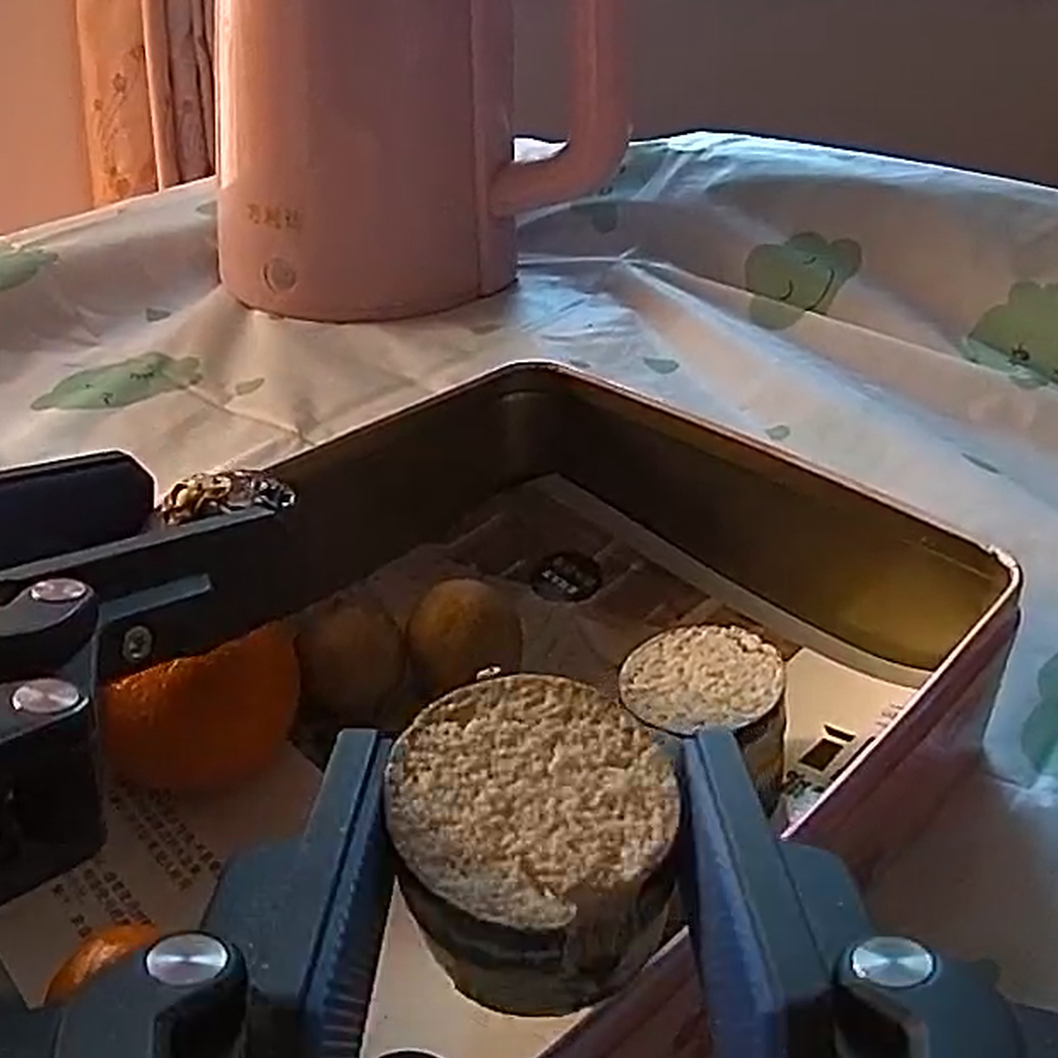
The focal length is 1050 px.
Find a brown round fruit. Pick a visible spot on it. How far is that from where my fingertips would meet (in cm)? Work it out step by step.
Where the fingertips would meet: at (534, 776), depth: about 12.9 cm
Brown round fruit: at (462, 633), depth: about 22.3 cm
Ahead = object depth - fingertip depth = 22.3 - 12.9 = 9.4 cm
Right of the fingertips: about -1.5 cm
Down from the fingertips: about -0.5 cm
Straight-line distance = sqrt(ahead^2 + right^2 + down^2) = sqrt(9.4^2 + (-1.5)^2 + (-0.5)^2) = 9.5 cm
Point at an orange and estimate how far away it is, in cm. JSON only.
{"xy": [187, 725], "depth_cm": 19.1}
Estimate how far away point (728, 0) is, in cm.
131.1
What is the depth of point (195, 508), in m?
0.167
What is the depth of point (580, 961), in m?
0.103
